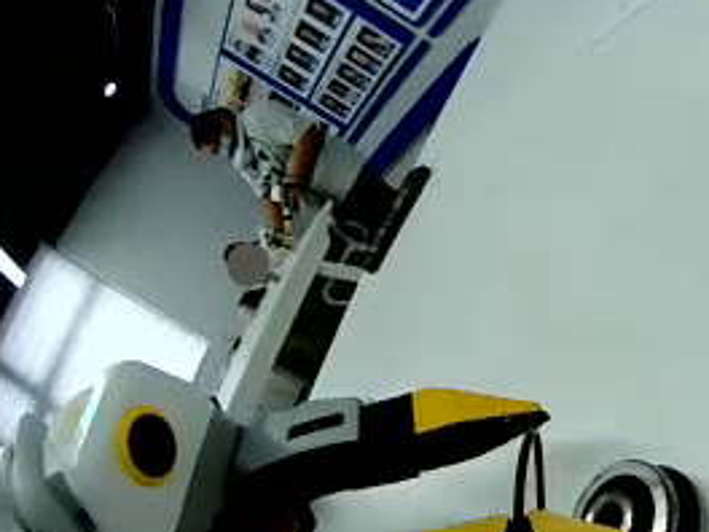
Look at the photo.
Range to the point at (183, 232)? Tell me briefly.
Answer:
The point at (183, 232) lies at roughly 4.589 m from the camera.
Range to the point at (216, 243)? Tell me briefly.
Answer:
The point at (216, 243) lies at roughly 4.605 m from the camera.
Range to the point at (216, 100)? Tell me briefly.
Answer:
The point at (216, 100) lies at roughly 4.166 m from the camera.
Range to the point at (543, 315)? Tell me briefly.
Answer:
The point at (543, 315) lies at roughly 0.280 m from the camera.
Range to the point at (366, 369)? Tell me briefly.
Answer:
The point at (366, 369) lies at roughly 0.537 m from the camera.
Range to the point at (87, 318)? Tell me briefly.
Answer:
The point at (87, 318) lies at roughly 4.291 m from the camera.
